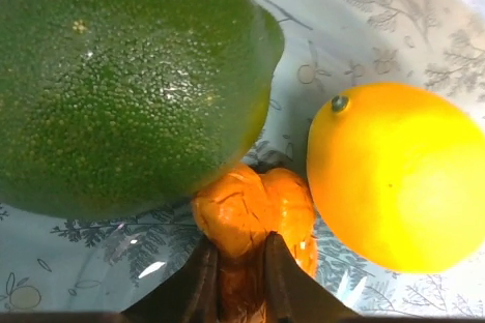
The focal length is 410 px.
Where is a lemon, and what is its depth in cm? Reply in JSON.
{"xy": [406, 178], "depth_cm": 13.1}
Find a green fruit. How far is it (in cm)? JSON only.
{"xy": [93, 85], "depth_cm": 7.9}
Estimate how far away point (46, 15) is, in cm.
7.5
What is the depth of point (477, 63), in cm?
21.0
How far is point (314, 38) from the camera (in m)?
0.166
